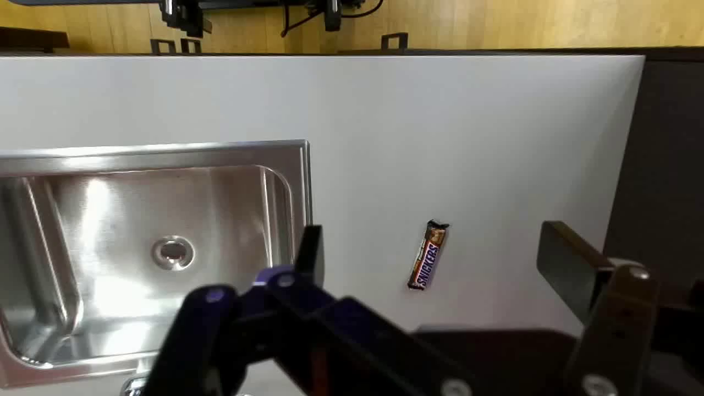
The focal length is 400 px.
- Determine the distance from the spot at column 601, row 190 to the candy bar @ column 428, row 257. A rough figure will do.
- 0.32 meters
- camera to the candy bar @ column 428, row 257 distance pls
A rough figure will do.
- 0.64 meters
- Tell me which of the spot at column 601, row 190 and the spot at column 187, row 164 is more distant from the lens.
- the spot at column 601, row 190
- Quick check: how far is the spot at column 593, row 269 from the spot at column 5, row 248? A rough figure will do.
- 0.76 meters
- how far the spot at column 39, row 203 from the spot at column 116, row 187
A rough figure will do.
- 0.11 meters
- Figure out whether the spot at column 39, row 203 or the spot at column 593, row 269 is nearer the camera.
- the spot at column 593, row 269
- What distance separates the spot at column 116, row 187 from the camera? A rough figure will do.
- 0.65 meters
